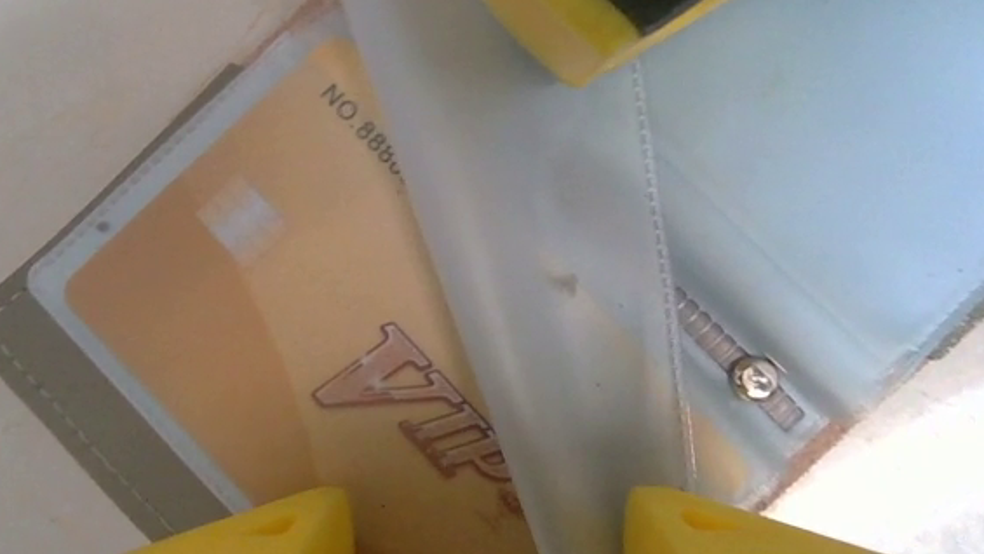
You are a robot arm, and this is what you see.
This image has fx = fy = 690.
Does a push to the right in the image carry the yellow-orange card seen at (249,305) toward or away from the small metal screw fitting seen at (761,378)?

Toward.

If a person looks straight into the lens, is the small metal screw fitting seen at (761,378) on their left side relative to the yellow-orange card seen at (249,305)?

Yes.

